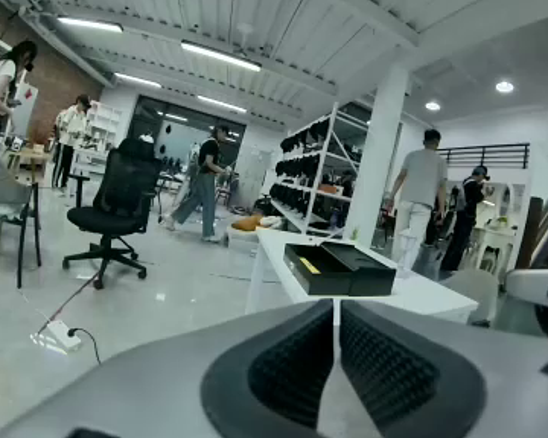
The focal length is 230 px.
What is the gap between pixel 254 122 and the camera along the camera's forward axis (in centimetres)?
571.5

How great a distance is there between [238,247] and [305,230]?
2.804 feet

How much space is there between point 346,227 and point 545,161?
9.284 feet

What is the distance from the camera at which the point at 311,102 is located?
4.787 metres

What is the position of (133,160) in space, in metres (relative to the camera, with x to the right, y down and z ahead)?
(-1.334, -0.502, 2.055)

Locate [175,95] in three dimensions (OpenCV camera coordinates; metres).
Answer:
(-2.678, -3.079, 5.473)

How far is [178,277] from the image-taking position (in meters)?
2.150

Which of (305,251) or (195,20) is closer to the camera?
(305,251)

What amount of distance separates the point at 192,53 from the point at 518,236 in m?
6.177

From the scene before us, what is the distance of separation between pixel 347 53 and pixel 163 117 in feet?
16.256

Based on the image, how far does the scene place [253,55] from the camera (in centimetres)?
328.3

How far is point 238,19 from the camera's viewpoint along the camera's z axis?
246.7 centimetres

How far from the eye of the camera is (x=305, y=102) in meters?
4.906

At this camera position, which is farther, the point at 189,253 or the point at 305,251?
the point at 189,253

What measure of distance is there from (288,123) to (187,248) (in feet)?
13.959

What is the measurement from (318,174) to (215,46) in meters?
2.829

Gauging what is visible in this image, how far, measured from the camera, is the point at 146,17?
2785mm

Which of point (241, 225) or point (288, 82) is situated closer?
point (241, 225)

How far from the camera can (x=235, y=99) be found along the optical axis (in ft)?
17.566

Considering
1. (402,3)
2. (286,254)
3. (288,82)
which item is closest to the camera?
(286,254)

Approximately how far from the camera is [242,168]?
19.234 ft

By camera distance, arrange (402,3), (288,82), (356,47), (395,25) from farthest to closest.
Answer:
(288,82) > (356,47) > (395,25) > (402,3)

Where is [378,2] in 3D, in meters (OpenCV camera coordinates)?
(0.885, -2.102, 1.477)
